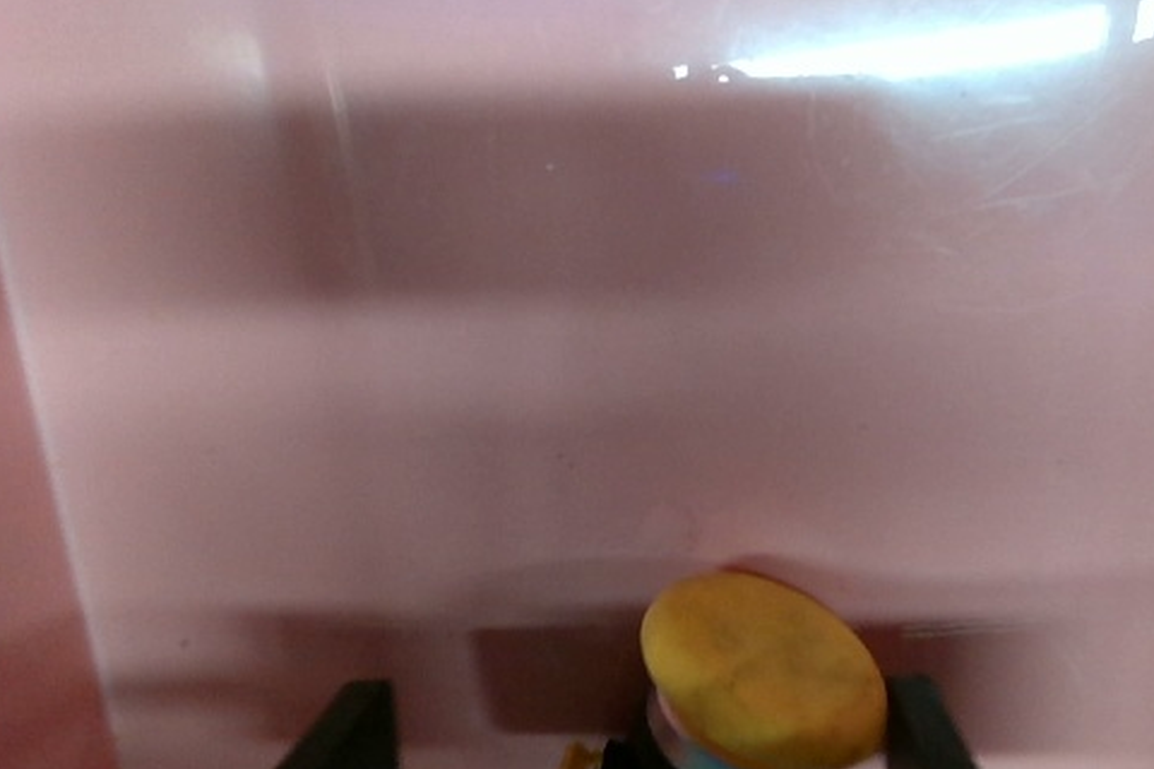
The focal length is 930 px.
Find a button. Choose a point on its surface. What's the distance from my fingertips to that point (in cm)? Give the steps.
Where the fingertips would meet: pixel (644, 731), depth: about 16.4 cm
Button: pixel (760, 676), depth: about 14.3 cm
Forward = object depth - fingertip depth = 14.3 - 16.4 = -2.1 cm
Right of the fingertips: about 1.9 cm
Down from the fingertips: about -1.6 cm
Straight-line distance = sqrt(forward^2 + right^2 + down^2) = sqrt((-2.1)^2 + 1.9^2 + (-1.6)^2) = 3.3 cm
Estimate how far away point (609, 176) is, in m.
0.137
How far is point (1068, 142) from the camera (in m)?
0.131
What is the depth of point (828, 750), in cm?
13.9
